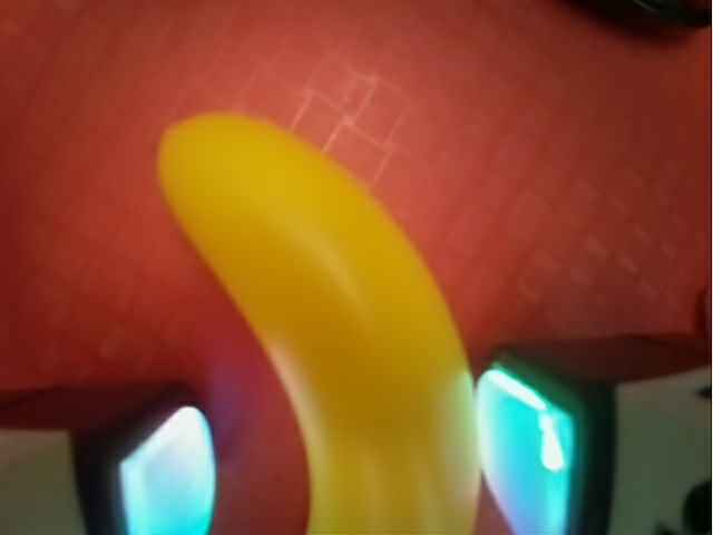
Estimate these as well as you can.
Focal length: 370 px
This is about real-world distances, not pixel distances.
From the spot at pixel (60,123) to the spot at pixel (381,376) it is 2.5 in.
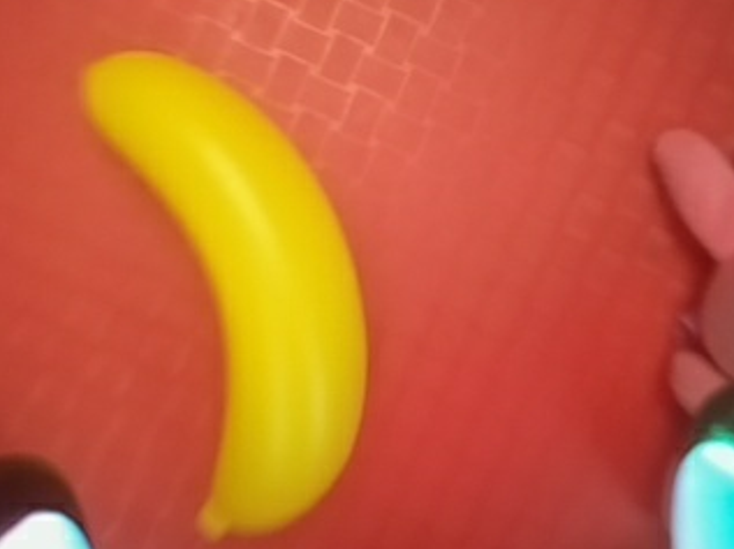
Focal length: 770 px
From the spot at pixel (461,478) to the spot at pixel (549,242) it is 2.0 in.
